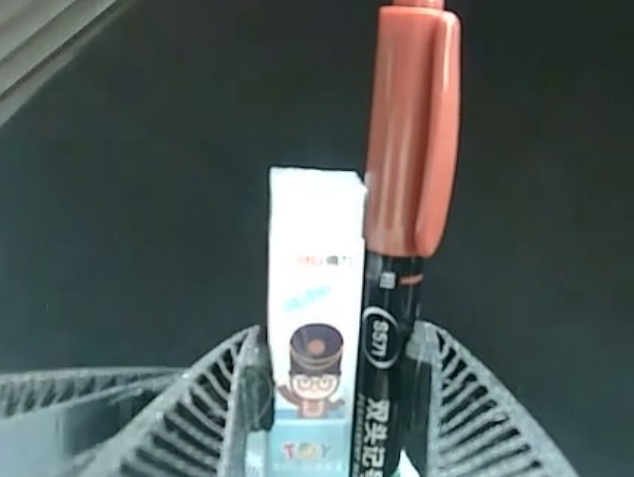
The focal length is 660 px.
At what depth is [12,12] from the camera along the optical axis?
0.645 meters

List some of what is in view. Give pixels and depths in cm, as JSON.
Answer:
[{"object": "red-brown cap", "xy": [408, 126], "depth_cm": 11.4}, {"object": "white eraser box", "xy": [310, 287], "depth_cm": 12.3}]

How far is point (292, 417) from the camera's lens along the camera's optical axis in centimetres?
13.0

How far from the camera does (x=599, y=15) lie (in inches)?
19.05

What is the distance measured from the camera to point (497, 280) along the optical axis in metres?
0.398

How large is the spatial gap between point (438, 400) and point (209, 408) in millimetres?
38

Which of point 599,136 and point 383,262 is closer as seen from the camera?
point 383,262

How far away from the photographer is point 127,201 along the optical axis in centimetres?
53.7

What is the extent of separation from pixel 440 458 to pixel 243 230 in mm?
396

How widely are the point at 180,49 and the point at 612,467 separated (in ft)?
1.624

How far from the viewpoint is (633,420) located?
334 mm

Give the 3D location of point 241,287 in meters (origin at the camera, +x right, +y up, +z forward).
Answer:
(-0.051, -0.034, 0.456)

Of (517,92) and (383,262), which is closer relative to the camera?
(383,262)

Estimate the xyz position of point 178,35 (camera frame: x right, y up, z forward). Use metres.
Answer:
(-0.129, 0.190, 0.633)

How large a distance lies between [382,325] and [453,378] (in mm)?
17

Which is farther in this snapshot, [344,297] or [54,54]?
[54,54]

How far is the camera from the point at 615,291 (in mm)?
372

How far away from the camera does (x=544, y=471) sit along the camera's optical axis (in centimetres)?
9.0
